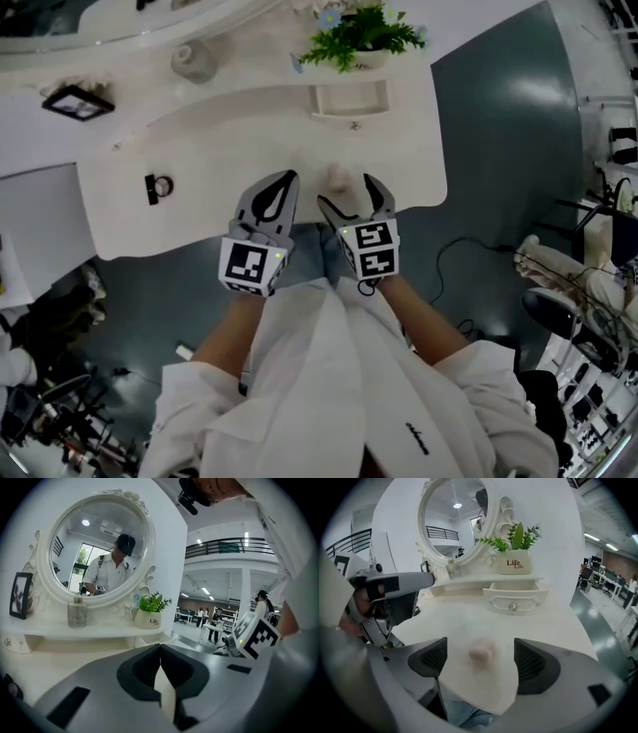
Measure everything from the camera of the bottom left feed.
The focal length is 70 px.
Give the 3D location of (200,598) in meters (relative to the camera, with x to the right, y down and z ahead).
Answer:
(3.132, -0.646, 5.437)

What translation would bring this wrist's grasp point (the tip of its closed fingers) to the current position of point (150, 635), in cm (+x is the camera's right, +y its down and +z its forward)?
(-4.6, 6.3, 18.4)

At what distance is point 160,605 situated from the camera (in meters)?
0.370

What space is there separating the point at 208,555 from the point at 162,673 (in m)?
3.428

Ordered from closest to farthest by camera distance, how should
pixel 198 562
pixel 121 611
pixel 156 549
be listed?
pixel 121 611 → pixel 156 549 → pixel 198 562

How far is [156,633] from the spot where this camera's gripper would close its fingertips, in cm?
21.3

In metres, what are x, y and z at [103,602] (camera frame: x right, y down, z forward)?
(-0.223, -0.017, 0.262)

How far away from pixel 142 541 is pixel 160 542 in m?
0.150

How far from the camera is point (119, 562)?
0.320 m

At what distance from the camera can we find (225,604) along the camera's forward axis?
4.631m

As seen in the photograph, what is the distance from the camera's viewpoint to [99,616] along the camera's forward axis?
0.875ft

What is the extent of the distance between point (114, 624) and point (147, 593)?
0.230 meters

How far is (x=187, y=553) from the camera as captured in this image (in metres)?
3.054

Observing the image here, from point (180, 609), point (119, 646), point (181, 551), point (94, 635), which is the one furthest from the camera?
point (180, 609)

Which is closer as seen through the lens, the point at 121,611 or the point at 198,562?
the point at 121,611

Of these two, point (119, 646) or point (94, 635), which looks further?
point (119, 646)

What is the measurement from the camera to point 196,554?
2.753m

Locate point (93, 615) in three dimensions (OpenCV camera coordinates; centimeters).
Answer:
(-27.0, 3.7, 24.8)

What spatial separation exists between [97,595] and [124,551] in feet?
0.856

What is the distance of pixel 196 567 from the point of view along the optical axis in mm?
2593

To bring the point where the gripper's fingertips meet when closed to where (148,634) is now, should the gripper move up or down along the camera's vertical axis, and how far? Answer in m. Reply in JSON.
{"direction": "down", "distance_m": 0.059}

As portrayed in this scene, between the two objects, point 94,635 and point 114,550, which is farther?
point 114,550

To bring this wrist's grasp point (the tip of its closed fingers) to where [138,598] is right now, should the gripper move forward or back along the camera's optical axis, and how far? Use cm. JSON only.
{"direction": "forward", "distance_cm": 12.8}

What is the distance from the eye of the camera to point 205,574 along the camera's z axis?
2.836m

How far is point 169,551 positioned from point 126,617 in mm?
567

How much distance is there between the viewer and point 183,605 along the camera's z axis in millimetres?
5694

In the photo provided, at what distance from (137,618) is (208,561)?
10.607 feet
